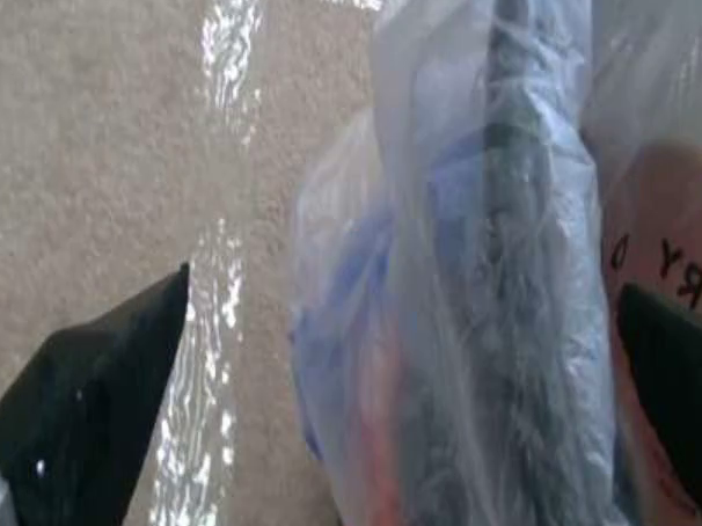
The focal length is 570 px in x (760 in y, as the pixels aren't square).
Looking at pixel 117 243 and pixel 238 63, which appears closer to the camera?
pixel 117 243

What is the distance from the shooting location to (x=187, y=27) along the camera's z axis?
0.38 m

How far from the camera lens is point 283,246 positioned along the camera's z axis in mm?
351

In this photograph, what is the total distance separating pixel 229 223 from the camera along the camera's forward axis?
1.149ft

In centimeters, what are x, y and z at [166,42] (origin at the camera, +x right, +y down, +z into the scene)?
(-11.9, -10.7, 37.8)

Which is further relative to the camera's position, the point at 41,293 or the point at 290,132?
the point at 290,132

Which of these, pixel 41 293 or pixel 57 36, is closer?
pixel 41 293

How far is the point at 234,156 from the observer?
1.191 feet

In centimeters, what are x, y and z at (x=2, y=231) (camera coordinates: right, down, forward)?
(-19.7, -1.3, 32.8)

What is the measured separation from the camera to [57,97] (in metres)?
0.35

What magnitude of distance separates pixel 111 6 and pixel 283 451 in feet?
0.80

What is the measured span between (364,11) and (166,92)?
0.473 ft

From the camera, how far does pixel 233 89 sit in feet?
1.24

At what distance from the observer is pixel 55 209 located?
33.6cm

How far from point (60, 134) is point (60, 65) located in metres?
0.04

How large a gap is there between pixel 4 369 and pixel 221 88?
6.97 inches

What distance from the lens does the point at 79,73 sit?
1.188 ft

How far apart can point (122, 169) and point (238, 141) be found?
70 millimetres

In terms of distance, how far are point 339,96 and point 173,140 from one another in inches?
4.34

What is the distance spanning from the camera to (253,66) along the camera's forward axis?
1.258 ft

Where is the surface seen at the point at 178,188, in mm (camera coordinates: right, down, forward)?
(-104, -34, 351)
